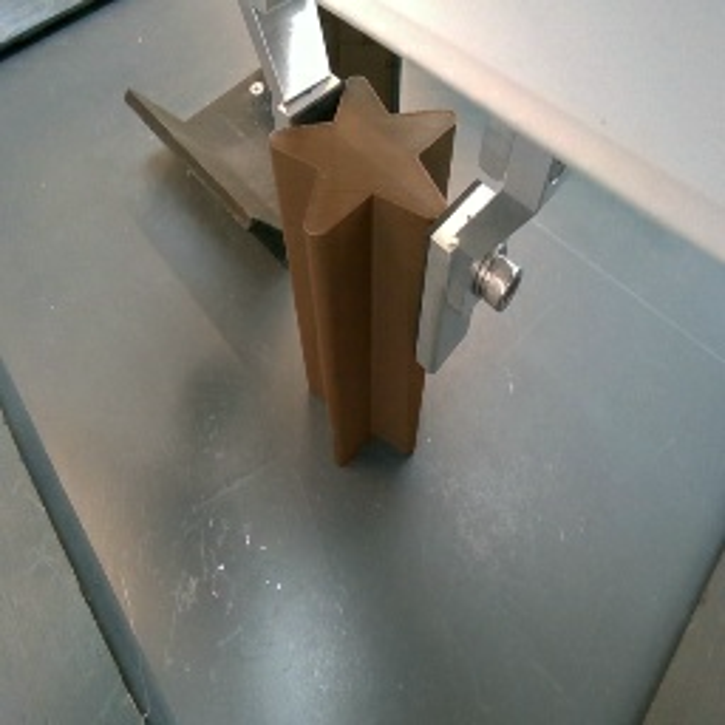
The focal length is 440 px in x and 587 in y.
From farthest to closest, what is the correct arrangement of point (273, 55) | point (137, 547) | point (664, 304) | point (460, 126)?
point (460, 126) > point (664, 304) > point (137, 547) > point (273, 55)

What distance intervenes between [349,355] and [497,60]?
0.084m

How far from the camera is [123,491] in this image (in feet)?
0.625

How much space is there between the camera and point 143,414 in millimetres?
206

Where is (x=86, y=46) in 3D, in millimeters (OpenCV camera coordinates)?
(-212, -188, 347)

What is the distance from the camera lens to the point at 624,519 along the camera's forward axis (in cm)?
17.6

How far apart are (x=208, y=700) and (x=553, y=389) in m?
0.171

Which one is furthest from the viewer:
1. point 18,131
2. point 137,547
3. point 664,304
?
point 18,131

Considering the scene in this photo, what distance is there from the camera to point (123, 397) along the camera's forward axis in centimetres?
21.0

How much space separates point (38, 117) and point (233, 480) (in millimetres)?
268

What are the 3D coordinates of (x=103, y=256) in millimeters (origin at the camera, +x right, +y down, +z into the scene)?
(-143, -45, 250)

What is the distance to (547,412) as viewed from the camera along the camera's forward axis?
19.7cm

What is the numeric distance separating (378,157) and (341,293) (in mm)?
30

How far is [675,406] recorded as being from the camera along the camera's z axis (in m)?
0.195

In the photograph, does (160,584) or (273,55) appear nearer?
(273,55)

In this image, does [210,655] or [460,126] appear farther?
[460,126]

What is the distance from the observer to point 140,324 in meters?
0.228

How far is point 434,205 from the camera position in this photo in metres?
0.112

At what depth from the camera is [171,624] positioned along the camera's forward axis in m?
0.167

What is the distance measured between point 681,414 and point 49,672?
25.5 cm

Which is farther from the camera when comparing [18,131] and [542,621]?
[18,131]

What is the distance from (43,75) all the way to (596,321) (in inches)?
15.81

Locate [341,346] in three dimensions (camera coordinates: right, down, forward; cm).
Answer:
(-0.4, -0.4, 13.9)
